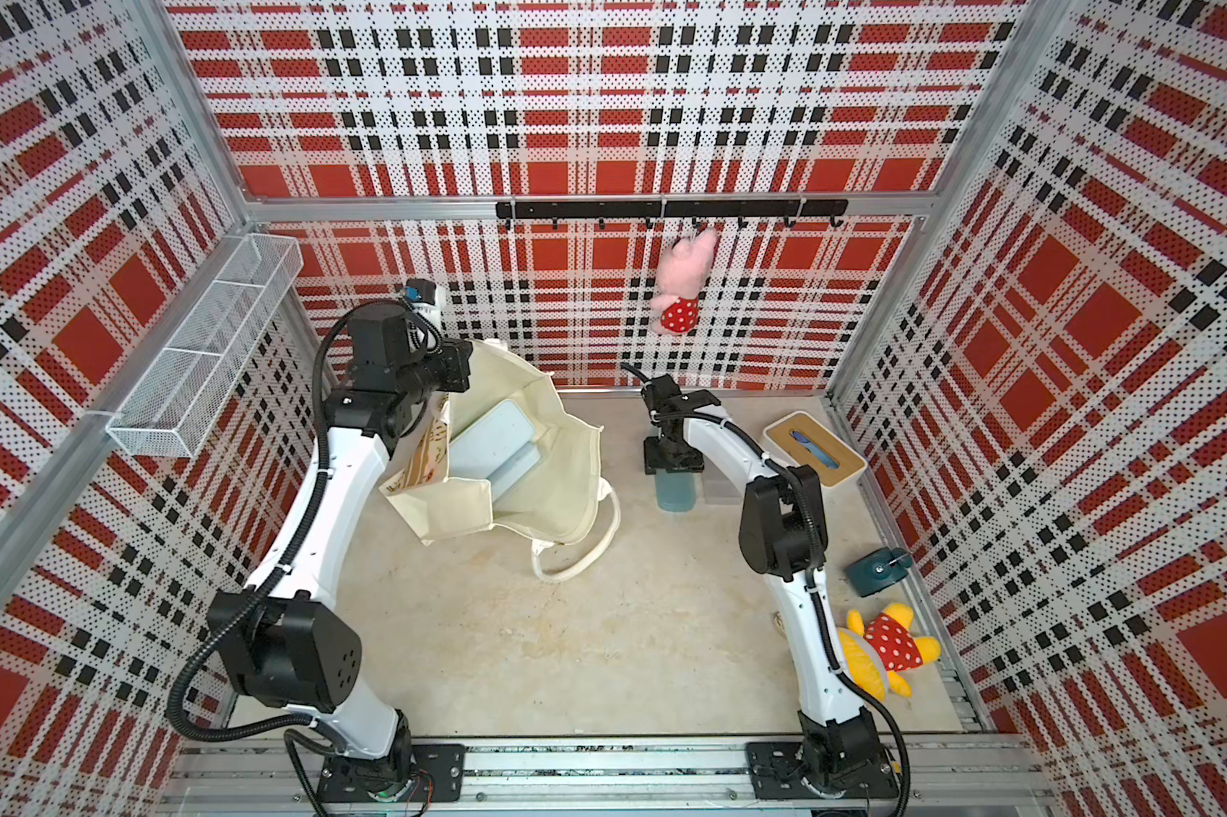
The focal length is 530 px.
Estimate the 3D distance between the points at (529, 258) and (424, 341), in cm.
38.7
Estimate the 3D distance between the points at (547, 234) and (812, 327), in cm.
61.4
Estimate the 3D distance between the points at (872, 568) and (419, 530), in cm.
78.1
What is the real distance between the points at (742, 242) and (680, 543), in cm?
57.8
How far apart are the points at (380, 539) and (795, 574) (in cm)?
72.0
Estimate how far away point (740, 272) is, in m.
1.050
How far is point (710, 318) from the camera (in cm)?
114.6
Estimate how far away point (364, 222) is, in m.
0.953
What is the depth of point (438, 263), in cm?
102.5
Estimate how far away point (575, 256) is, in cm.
102.1
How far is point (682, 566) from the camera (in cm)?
96.1
